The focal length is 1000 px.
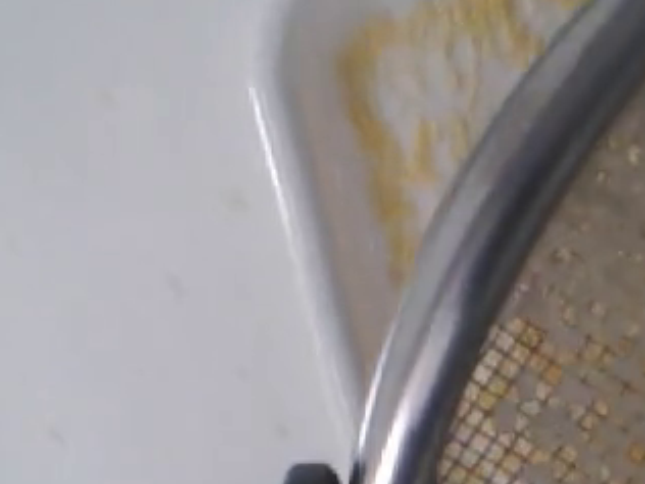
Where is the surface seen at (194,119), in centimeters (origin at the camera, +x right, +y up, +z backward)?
(-2.7, 2.6, -21.5)

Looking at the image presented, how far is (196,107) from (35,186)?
0.126 ft

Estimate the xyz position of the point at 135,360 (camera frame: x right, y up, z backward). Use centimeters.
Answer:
(-4.1, -2.6, -22.1)

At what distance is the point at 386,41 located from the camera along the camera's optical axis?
0.694 ft

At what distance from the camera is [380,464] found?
0.090 m

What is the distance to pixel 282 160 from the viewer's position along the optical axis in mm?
213

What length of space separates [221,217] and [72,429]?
5.8 cm

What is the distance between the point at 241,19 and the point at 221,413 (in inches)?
3.37

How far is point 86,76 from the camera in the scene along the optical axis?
0.214m

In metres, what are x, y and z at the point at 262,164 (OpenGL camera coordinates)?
(-0.013, 0.017, -0.216)

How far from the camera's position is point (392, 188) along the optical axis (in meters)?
0.215

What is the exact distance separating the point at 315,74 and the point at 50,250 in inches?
2.69

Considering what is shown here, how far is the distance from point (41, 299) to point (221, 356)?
41 mm

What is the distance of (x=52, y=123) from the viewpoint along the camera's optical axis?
0.705 ft

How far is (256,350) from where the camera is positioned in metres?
0.221

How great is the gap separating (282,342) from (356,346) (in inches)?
0.67

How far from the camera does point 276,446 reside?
0.224 metres

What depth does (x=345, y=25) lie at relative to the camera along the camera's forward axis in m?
0.211
